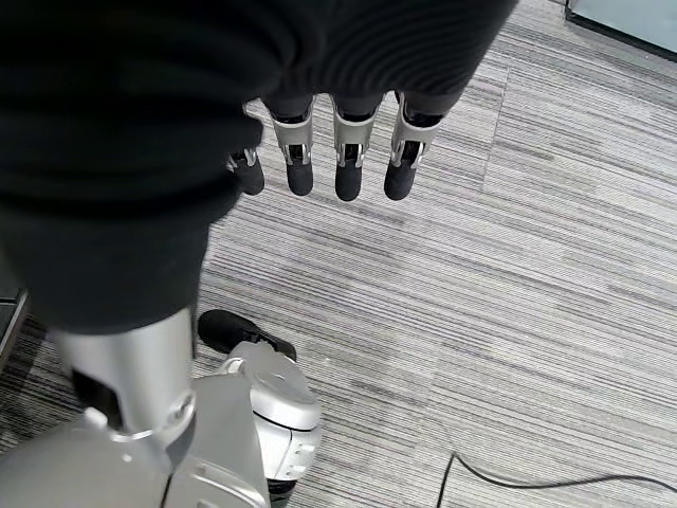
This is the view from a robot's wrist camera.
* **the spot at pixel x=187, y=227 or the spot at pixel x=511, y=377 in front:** the spot at pixel x=187, y=227
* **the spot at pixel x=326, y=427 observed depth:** 55.4 centimeters
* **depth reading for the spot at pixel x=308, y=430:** 33.1 centimeters
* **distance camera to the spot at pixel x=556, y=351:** 60.2 centimeters
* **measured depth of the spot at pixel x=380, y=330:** 59.1 centimeters
